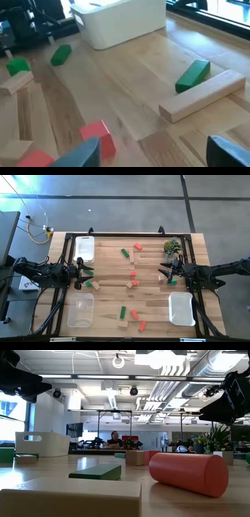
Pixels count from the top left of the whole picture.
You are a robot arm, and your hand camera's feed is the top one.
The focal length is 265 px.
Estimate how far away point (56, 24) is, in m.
0.708
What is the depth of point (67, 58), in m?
0.567
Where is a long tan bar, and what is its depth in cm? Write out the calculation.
Pixel: (202, 94)
Endpoints: (161, 115), (242, 74)
Apparent size = √((242 - 161)² + (115 - 74)²) = 91 px
Actual size ≈ 12.4 cm
Depth = focal length · actual size / apparent size = 265 · 12.4 / 91 = 36.1 cm
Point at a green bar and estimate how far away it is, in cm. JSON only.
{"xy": [193, 74], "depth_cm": 38.1}
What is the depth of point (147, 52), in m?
0.516
